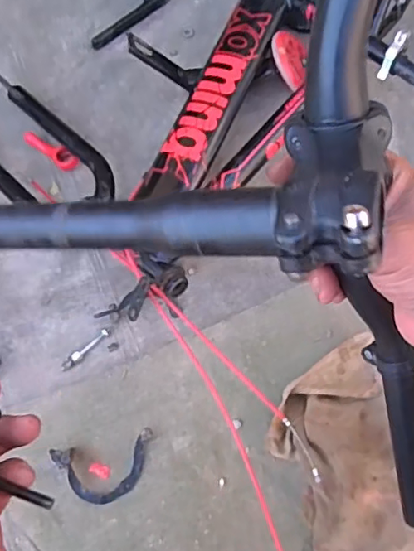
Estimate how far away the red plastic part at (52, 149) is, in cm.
84.0
